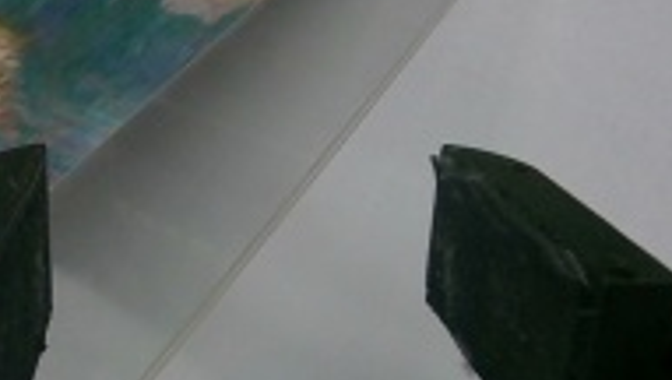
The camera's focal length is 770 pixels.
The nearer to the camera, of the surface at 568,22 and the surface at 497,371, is the surface at 497,371.
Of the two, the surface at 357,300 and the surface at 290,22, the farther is the surface at 290,22.
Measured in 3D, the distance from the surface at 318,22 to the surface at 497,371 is 20.2 cm.
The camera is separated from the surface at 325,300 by 21.1 cm.
